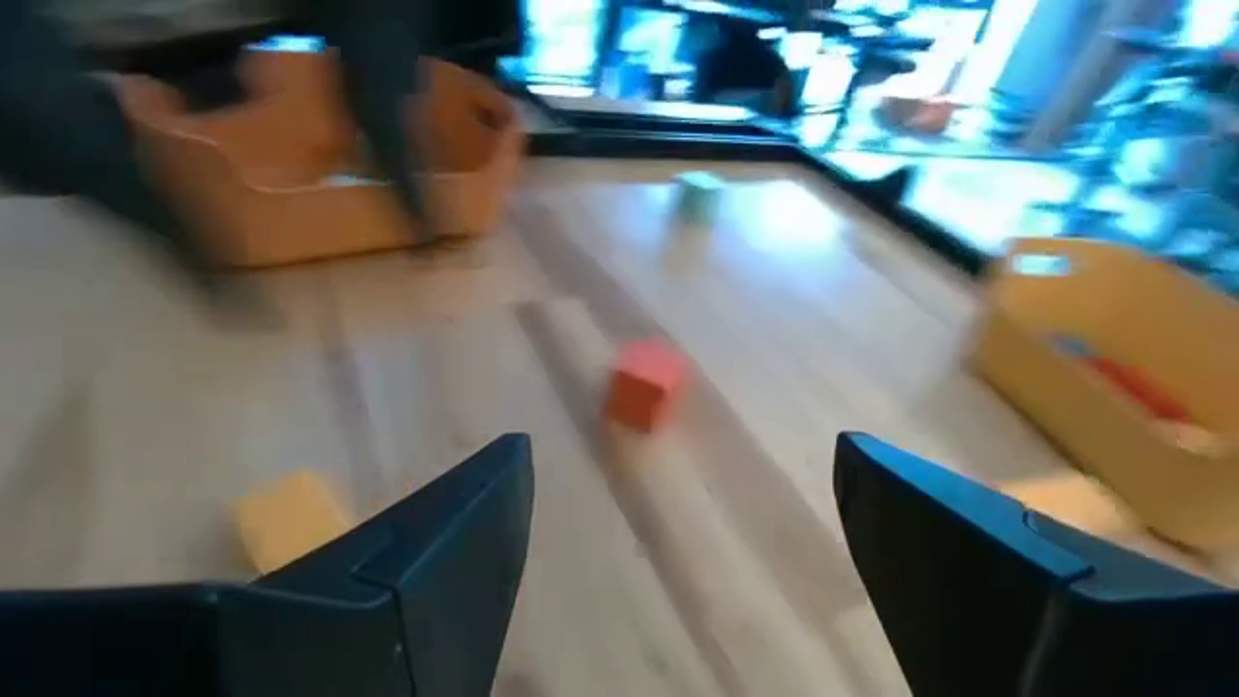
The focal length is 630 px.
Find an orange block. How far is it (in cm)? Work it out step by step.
Pixel: (651, 366)
Edge pixels: (623, 424), (663, 345)
Apparent size = √((663 - 623)² + (424 - 345)²) = 89 px
Real size ≈ 4.4 cm
Distance = focal length · real size / apparent size = 630 · 4.4 / 89 = 31.1 cm
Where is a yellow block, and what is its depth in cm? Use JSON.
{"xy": [291, 515], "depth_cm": 21.3}
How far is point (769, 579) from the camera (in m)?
0.252
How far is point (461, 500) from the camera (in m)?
0.079
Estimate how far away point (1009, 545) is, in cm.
6.5
